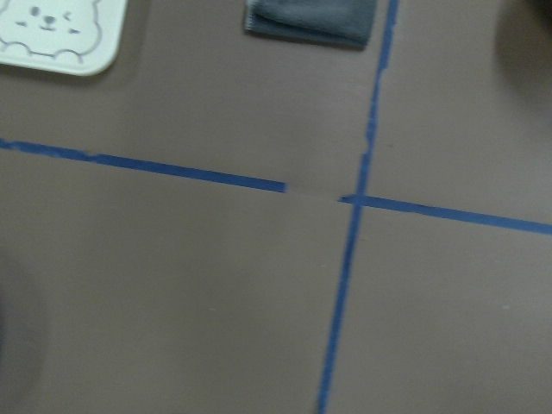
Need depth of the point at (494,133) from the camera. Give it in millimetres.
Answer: around 392 mm
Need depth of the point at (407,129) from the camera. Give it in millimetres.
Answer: around 390 mm
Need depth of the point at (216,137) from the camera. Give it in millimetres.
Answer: around 385 mm
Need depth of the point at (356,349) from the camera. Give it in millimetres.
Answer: around 381 mm
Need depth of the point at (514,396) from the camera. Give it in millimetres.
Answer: around 384 mm
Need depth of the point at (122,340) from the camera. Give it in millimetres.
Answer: around 376 mm
